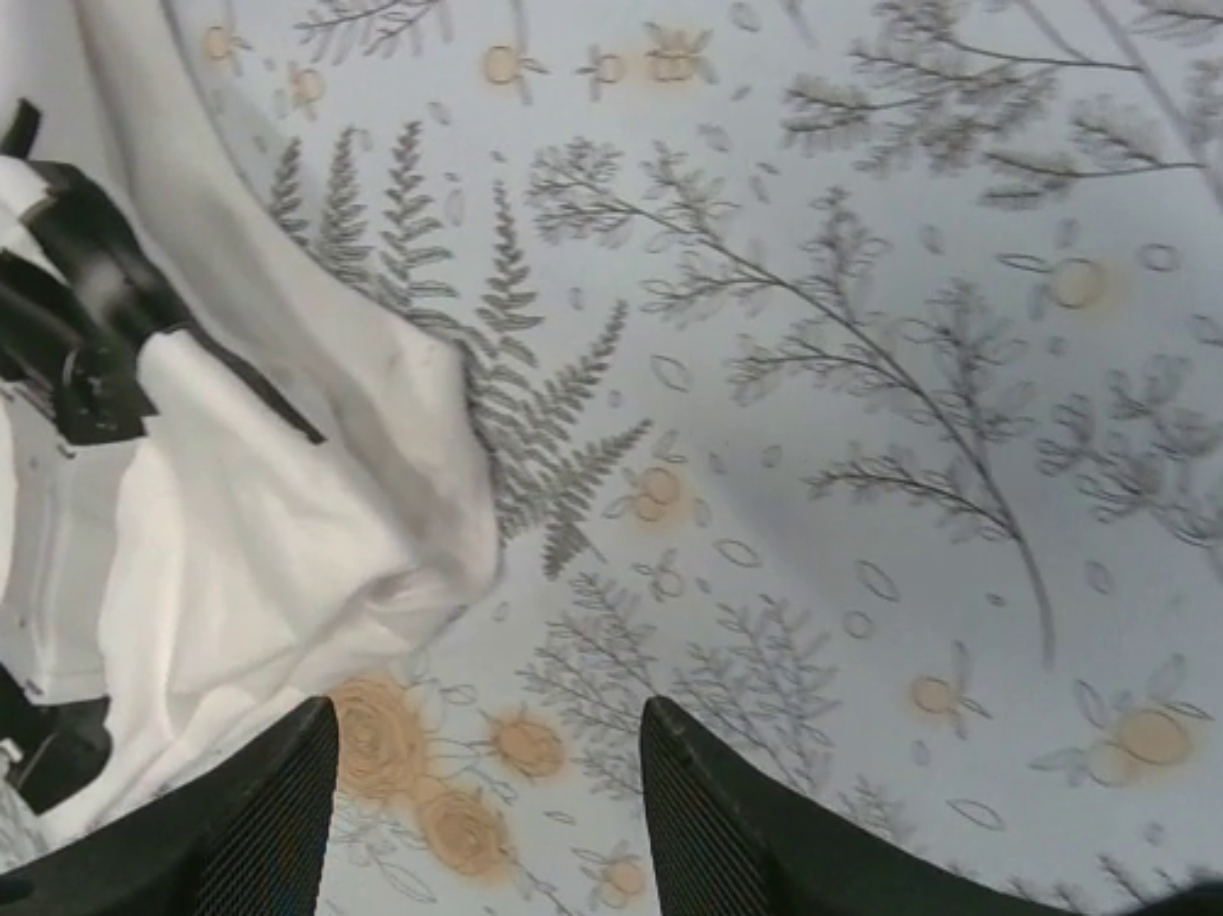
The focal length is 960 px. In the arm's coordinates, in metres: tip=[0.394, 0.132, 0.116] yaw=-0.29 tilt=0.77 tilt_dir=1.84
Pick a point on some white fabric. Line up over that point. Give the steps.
White fabric: pixel (286, 561)
Where the gripper would land: (682, 586)
Gap right in the picture ≈ -0.088 m
Gap up in the picture ≈ 0.006 m
Picture right, in the arm's axes = (cos(yaw), sin(yaw)) = (cos(-0.29), sin(-0.29)) = (0.958, -0.286)
Picture up, in the arm's axes = (-sin(yaw), cos(yaw)) = (0.286, 0.958)
Move = gap right · picture right + gap up · picture up = -0.088 · (0.958, -0.286) + 0.006 · (0.286, 0.958) = (-0.083, 0.031) m
Goal = tip + move = (0.394, 0.132) + (-0.083, 0.031) = (0.311, 0.163) m
Length of the move = √((-0.083)² + 0.031²) = 0.089 m
Lined up already (within 0.02 m)? 0.089 ≥ 0.02, so no
